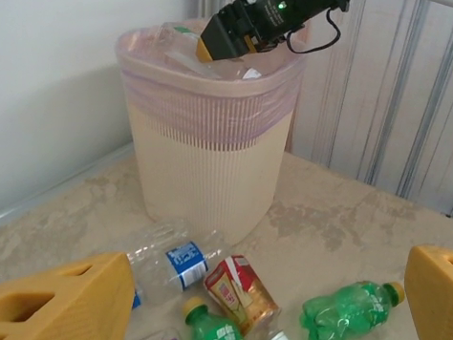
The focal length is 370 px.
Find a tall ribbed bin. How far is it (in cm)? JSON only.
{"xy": [210, 136], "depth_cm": 46.9}
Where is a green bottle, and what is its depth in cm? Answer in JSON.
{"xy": [344, 315], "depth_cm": 46.1}
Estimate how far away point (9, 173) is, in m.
0.69
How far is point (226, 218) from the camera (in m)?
0.55
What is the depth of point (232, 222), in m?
0.56
